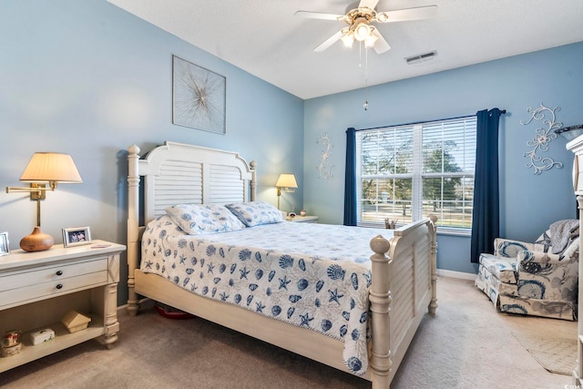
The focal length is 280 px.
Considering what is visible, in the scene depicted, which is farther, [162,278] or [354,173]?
[354,173]

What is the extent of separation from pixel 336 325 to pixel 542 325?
2156mm

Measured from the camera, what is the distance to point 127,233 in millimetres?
2590

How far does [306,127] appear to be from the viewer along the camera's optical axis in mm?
4984

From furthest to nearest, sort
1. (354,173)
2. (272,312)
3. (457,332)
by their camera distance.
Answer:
1. (354,173)
2. (457,332)
3. (272,312)

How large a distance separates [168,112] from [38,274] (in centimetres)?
184

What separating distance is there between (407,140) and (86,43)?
386 centimetres

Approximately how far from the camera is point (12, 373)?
172 cm

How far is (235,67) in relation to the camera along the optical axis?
3.66 meters

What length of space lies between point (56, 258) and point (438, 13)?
3521mm

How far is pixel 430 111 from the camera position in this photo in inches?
152

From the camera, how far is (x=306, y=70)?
3.76 metres

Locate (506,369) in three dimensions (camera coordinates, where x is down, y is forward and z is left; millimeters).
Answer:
(1109, 1777, -1360)

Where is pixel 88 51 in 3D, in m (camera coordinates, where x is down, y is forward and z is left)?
(-1.19, 2.33, 1.68)

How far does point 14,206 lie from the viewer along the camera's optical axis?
1977 millimetres

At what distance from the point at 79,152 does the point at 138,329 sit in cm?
152

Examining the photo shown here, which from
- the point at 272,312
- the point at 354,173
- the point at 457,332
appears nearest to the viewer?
the point at 272,312

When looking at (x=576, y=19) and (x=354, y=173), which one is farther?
(x=354, y=173)

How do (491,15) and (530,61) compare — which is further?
(530,61)

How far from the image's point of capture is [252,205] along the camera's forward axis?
10.8ft

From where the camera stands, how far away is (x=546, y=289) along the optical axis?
248 cm

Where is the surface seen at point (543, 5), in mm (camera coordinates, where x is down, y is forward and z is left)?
(-1626, 2416, -2171)

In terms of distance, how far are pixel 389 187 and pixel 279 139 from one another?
6.11 ft
